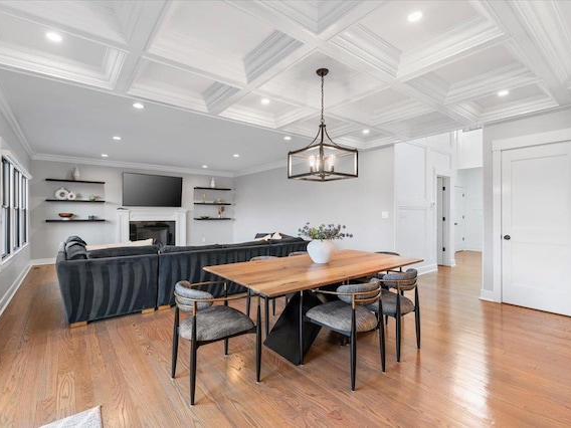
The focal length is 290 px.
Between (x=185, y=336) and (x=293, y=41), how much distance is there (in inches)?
91.3

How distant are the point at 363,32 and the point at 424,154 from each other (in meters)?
4.27

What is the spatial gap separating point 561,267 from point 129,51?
5171 mm

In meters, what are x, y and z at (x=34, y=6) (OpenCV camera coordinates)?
(-1.66, -1.37, 1.87)

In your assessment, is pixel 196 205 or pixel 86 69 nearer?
pixel 86 69

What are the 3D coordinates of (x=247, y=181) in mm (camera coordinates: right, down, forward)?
(-1164, -995, 8845)

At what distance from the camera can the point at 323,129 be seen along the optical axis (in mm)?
2983

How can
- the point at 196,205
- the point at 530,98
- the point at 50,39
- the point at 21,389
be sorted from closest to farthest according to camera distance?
the point at 21,389
the point at 50,39
the point at 530,98
the point at 196,205

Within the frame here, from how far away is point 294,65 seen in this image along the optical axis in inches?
107

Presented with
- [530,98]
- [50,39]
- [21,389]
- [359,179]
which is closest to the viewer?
[21,389]

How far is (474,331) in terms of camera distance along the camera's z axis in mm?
3126

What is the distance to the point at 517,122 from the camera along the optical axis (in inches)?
157

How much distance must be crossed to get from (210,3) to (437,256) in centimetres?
680

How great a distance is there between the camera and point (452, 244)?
677 cm

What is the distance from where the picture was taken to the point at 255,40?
2492 millimetres

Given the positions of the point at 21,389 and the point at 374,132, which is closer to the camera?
the point at 21,389

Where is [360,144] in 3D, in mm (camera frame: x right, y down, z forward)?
(1399, -1313, 5516)

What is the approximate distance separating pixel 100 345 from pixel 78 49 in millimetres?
2707

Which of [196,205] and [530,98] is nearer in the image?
[530,98]

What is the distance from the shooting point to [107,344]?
270 centimetres

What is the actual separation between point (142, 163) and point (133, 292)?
16.6ft

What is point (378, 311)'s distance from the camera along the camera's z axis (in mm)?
2398

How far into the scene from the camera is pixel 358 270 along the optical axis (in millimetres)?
2584
